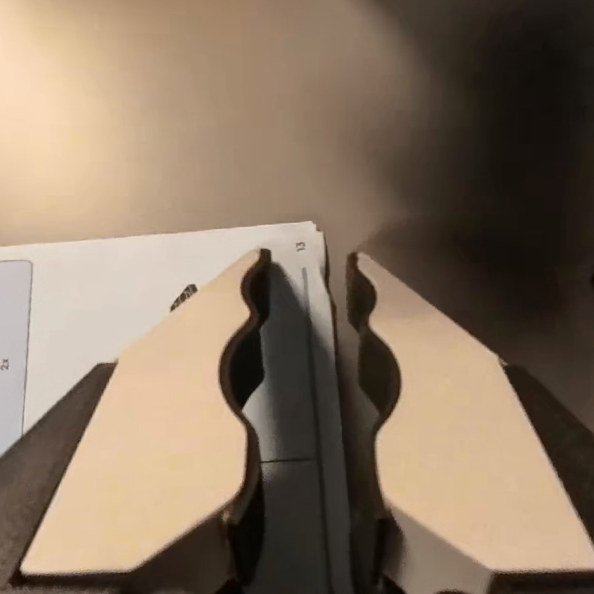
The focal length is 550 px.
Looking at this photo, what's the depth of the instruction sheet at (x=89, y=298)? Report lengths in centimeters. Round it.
Approx. 15 centimeters

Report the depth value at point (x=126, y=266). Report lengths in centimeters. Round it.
Approx. 15 centimeters

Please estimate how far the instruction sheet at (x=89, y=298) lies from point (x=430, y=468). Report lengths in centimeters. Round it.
Approx. 11 centimeters

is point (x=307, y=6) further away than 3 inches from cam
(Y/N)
Y

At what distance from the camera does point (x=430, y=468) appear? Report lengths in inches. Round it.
Approx. 3 inches

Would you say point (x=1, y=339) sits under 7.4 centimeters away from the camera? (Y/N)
N

